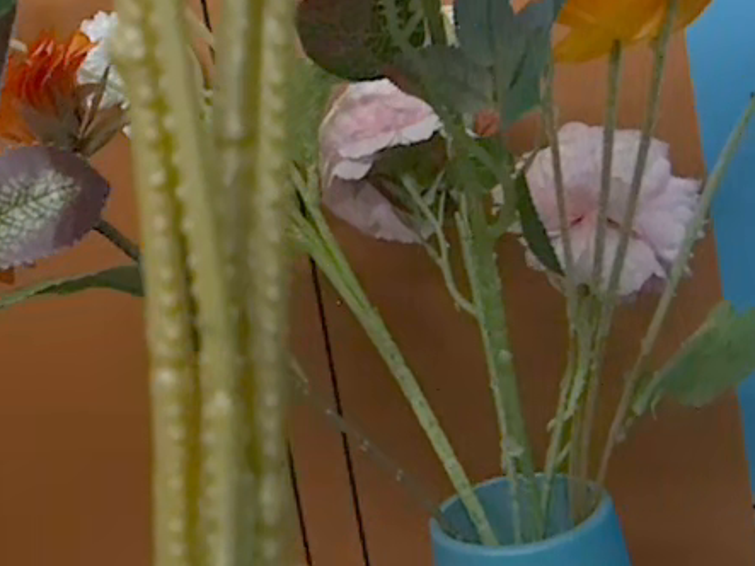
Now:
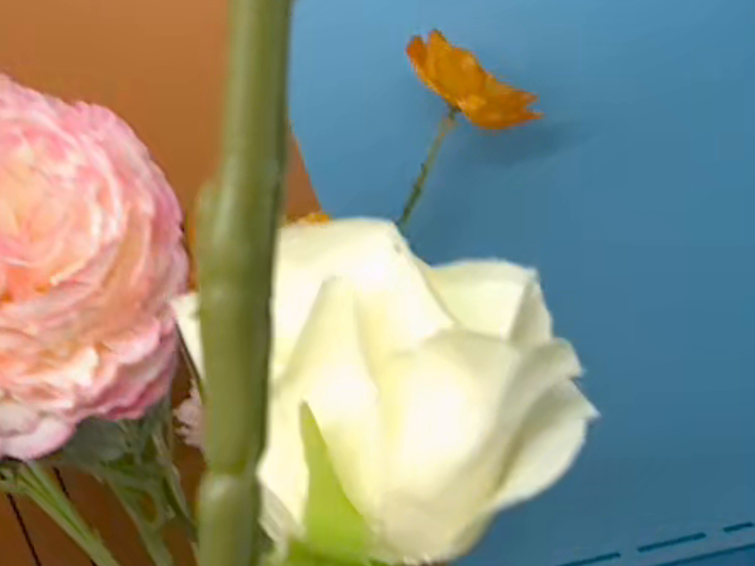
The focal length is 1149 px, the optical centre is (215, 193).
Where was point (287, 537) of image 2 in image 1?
out of view
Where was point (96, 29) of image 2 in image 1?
out of view
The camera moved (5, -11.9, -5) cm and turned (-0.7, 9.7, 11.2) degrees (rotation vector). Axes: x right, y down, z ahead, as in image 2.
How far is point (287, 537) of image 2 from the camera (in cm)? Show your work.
Match in image 1: out of view, so can't triangulate
Depth ≈ 21.4 cm
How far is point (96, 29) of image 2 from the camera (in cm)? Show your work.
Match in image 1: out of view, so can't triangulate
Depth ≈ 61.0 cm
